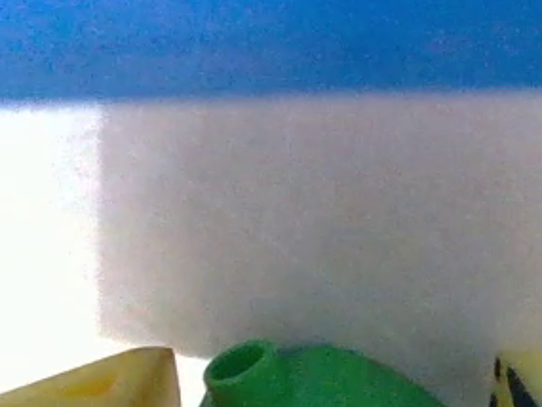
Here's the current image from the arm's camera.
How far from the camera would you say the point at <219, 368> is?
92 millimetres
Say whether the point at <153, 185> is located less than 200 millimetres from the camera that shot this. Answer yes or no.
yes
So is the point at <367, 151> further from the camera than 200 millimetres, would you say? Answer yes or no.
no
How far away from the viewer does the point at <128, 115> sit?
95 millimetres
